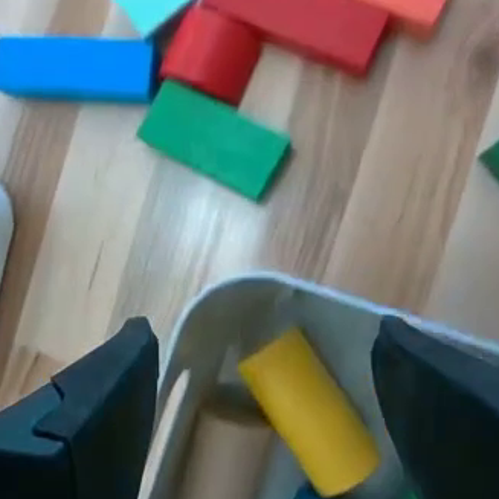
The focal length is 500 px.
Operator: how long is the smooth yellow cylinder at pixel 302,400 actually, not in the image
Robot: 6.0cm
